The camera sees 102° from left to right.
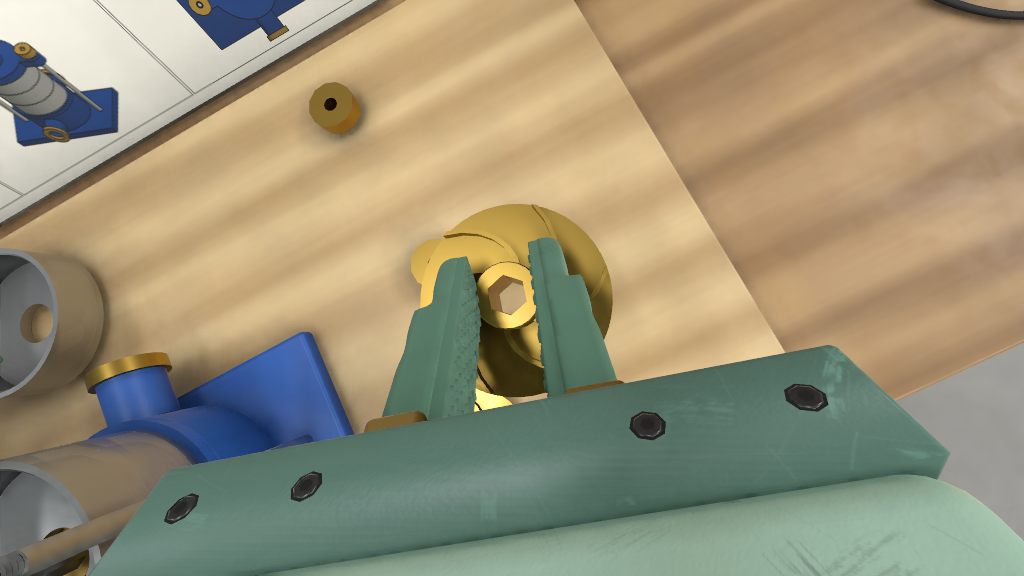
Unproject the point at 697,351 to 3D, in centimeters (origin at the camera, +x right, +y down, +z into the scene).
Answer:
(10.5, 3.6, 23.7)

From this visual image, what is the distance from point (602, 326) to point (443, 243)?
71 mm

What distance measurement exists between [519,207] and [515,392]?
0.07 meters

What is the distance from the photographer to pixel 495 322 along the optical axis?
0.15 meters

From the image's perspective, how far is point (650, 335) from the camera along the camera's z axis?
0.24m

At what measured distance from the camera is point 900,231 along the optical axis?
0.24 m

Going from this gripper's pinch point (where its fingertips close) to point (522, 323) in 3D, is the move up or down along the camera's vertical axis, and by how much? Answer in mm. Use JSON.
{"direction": "down", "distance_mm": 18}

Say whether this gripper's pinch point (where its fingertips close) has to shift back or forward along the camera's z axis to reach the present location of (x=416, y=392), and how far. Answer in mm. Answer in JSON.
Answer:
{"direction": "back", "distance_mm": 60}

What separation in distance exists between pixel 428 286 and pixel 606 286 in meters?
0.07

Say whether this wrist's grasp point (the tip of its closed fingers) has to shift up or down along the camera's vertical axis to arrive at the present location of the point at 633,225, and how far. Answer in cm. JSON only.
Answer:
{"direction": "up", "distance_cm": 3.1}

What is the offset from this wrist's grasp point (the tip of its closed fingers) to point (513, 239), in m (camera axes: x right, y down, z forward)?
(0.004, -0.013, 0.015)

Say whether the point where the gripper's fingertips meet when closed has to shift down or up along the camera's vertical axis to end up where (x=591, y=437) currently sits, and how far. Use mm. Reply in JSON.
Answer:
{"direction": "down", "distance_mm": 26}

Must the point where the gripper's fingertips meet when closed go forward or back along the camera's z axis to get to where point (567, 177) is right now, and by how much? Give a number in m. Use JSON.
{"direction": "forward", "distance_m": 0.104}

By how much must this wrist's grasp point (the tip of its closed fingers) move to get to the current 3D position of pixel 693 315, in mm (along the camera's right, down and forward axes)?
(106, 21, 87)

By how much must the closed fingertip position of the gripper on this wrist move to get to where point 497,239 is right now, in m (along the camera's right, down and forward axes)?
(-0.003, -0.013, 0.010)

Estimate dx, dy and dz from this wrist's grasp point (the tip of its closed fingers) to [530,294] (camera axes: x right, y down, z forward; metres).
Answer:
(0.009, 0.008, -0.006)

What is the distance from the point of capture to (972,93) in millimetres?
243

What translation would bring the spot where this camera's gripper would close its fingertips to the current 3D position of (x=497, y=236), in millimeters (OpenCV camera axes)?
(-3, -15, 16)

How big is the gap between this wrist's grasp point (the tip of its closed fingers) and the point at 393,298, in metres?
0.13

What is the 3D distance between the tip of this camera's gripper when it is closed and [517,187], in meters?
0.12
